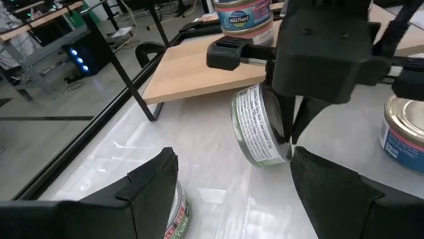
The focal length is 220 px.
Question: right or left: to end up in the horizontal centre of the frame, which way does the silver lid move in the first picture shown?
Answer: Left.

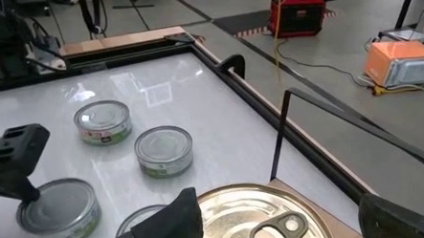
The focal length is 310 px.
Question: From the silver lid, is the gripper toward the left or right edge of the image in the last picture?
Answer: Right.

